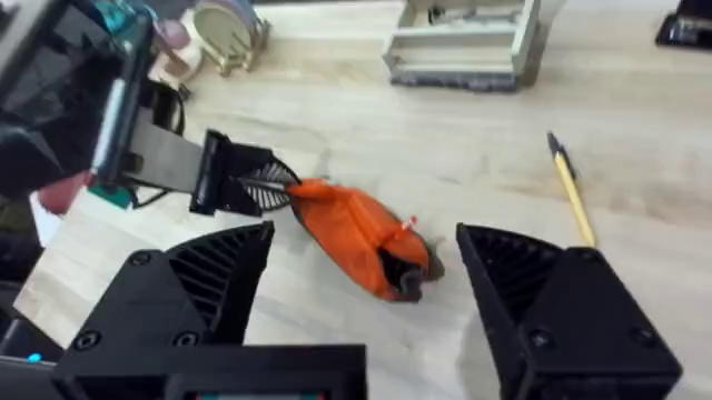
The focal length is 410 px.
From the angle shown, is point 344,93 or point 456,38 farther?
point 344,93

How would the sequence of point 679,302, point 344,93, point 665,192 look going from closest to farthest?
point 679,302 → point 665,192 → point 344,93

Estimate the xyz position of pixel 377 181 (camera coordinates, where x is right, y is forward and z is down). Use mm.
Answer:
(24, 578, -17)

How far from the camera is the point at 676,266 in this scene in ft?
1.285

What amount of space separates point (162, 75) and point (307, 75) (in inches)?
16.10

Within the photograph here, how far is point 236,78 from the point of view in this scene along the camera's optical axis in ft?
2.703

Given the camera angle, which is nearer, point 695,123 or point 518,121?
point 695,123

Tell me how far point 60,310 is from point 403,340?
0.688 metres

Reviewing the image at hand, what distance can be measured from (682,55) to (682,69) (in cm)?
2.1

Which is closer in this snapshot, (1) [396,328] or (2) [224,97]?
(1) [396,328]

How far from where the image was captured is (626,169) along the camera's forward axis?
44.4 cm

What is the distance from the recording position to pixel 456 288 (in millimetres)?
473

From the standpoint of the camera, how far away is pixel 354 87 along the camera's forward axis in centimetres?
67.2

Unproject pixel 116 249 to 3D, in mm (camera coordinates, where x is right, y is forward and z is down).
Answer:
(-465, 772, 106)

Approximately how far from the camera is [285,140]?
0.691 metres

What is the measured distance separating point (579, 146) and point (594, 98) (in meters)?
0.067

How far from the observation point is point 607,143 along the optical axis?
464 millimetres

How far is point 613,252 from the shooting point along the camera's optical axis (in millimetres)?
419

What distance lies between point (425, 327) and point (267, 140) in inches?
16.48

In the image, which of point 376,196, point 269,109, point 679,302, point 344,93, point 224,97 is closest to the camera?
point 679,302

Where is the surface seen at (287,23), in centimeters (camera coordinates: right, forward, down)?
(-14.9, 82.6, -34.6)

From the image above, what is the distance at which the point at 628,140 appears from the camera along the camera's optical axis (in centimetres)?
45.6

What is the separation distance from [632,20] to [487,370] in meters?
0.465
